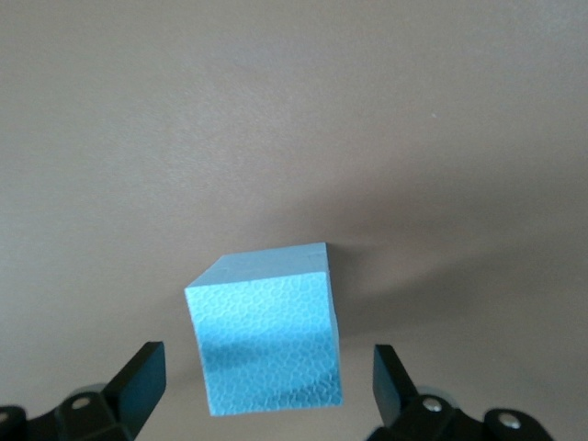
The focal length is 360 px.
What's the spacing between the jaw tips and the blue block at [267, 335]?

The Euclidean distance from the gripper fingertips to the blue block at [267, 335] is 0.028 m.

